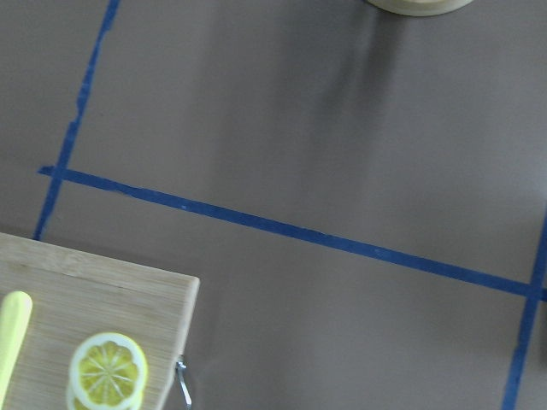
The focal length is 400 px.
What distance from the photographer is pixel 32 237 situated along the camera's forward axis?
0.334 metres

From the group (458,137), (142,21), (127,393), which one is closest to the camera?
(127,393)

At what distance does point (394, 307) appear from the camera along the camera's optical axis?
314 millimetres

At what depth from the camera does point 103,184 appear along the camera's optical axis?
1.099 ft

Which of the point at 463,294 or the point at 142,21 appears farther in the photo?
the point at 142,21

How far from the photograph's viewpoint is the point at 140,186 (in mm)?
333

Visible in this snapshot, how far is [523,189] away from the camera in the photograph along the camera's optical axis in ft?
1.040

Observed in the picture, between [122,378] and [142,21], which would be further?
[142,21]

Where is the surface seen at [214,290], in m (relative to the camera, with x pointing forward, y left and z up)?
(0.322, 0.049, -0.071)

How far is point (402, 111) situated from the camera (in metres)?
0.327

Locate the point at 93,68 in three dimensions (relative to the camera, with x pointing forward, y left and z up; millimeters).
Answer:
(345, 158, 118)

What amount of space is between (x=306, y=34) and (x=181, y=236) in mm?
201

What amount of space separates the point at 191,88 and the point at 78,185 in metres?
0.127

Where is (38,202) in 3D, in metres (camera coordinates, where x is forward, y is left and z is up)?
(0.336, 0.201, 0.001)

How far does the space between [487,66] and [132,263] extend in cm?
33.6

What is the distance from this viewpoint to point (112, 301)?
308mm

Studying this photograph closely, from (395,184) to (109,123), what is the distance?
0.246 m

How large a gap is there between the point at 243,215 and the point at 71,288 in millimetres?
146

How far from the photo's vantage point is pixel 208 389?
315mm

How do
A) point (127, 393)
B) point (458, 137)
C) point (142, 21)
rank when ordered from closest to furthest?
point (127, 393), point (458, 137), point (142, 21)

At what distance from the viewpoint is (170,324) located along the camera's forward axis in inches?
11.99

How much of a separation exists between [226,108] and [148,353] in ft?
0.677

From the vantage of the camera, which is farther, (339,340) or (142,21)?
(142,21)
